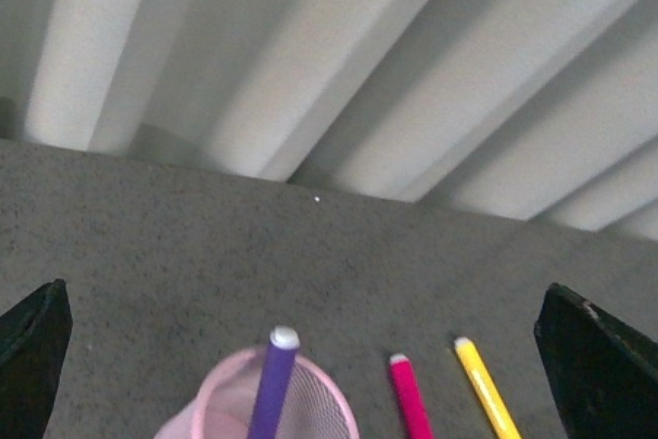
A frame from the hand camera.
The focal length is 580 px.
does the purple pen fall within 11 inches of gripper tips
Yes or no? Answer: yes
